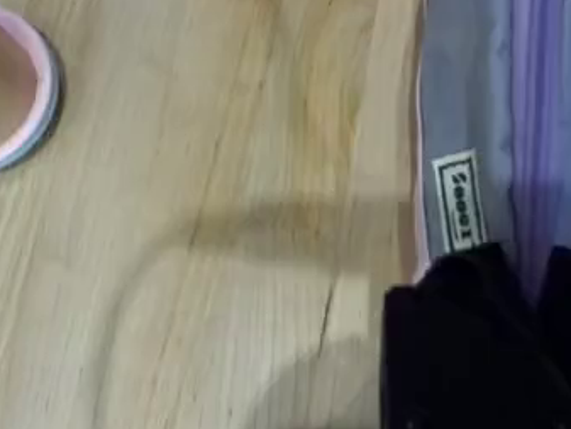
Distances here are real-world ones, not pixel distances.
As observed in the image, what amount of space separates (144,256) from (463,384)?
7.94 inches

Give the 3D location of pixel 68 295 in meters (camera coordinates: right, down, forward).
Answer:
(-0.096, 0.036, 0.292)

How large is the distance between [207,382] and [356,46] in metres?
0.17

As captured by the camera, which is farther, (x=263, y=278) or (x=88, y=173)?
(x=88, y=173)

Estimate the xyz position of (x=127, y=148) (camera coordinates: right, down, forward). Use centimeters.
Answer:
(-7.2, -3.1, 29.9)

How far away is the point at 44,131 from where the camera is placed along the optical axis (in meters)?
0.31

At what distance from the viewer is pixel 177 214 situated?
0.952 ft

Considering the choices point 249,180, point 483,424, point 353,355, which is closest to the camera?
point 483,424

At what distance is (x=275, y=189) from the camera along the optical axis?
284mm

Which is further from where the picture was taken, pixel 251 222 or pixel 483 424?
pixel 251 222

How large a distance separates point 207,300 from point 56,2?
16.4cm

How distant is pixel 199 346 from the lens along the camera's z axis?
279 millimetres

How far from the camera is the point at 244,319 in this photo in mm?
277

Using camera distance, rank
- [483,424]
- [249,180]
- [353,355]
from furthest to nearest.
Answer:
1. [249,180]
2. [353,355]
3. [483,424]

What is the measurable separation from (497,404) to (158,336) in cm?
20.1

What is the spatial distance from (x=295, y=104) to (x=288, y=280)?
0.08 m

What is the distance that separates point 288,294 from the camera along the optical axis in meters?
0.28

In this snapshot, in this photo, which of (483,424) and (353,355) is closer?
(483,424)

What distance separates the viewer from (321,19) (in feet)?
0.96

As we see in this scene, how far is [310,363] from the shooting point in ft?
0.88

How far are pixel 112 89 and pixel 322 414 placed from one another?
0.18 m

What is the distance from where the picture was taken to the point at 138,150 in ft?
0.98

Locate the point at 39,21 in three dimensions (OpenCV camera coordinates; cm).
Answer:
(-11.7, -9.3, 31.7)
